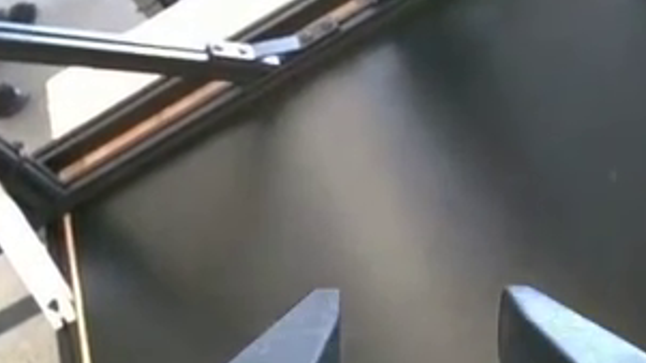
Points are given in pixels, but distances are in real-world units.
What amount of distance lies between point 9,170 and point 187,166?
140mm

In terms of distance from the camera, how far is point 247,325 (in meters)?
0.50

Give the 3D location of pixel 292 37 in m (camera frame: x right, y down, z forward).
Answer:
(-0.024, -0.121, 0.599)

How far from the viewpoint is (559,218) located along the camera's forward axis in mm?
443

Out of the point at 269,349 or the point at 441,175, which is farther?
the point at 441,175

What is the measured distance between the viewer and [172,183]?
60.4 centimetres

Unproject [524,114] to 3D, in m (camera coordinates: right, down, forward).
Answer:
(0.145, -0.048, 0.495)

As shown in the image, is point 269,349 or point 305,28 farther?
point 305,28

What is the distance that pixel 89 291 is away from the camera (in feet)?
1.89

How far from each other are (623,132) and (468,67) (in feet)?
0.44

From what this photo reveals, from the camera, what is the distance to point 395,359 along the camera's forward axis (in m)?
0.44

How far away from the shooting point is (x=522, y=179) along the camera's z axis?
468 mm

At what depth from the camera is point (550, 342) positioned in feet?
0.28

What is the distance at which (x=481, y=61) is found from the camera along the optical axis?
53.8cm

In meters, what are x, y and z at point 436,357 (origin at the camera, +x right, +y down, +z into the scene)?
(0.071, 0.109, 0.428)

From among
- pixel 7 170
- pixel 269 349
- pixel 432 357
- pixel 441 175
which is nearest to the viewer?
pixel 269 349

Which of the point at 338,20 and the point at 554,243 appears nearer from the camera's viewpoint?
the point at 554,243

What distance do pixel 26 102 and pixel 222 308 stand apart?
1899 mm

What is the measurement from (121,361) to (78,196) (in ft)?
0.55

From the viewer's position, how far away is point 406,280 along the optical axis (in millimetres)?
465

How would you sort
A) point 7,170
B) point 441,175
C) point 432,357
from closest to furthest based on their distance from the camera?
point 432,357 → point 441,175 → point 7,170

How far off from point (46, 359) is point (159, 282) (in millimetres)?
1290

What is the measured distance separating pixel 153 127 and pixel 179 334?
198 millimetres
